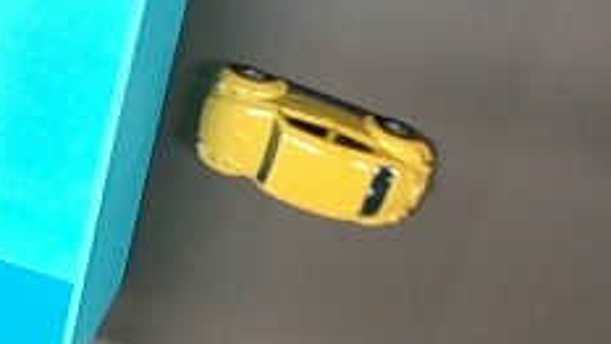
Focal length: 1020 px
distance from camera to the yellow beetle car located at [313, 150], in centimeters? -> 44.0 cm
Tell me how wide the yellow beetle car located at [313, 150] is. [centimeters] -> 5.1 cm
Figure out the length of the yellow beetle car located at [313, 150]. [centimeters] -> 10.5 cm
